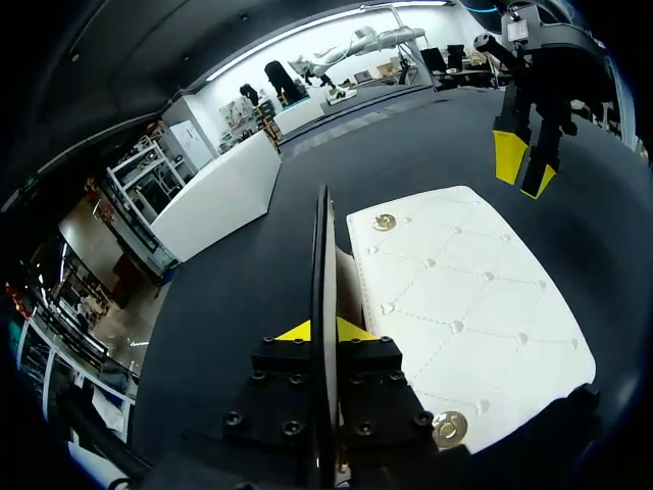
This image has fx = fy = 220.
Question: 40 mm — is pixel (287, 349) closer than that to the camera?
Options: No | Yes
Answer: No

Question: Give me the range from the camera to pixel (155, 270).
Options: 2726 mm | 9114 mm | 4984 mm
Answer: 2726 mm

Question: Could you tell me how far apart pixel (478, 186) and pixel (174, 333) really are?
Options: 565 mm | 926 mm
Answer: 565 mm

Question: ok so pixel (294, 68) and pixel (174, 333), which one is further away from the camera in this shot
Options: pixel (174, 333) | pixel (294, 68)
Answer: pixel (294, 68)

Question: Check which of pixel (478, 186) and pixel (345, 146) is farther from the camera.
Options: pixel (345, 146) | pixel (478, 186)
Answer: pixel (345, 146)

Question: what is distance of pixel (194, 379) to the camera
Options: 215 mm | 147 mm
Answer: 215 mm

Question: Between pixel (294, 68) and pixel (194, 379), how far is it?
Options: 1754 mm | 878 mm
Answer: 1754 mm

Question: how far between pixel (287, 349) and pixel (155, 270)
Options: 3863 mm | 2304 mm | 1374 mm
Answer: 3863 mm

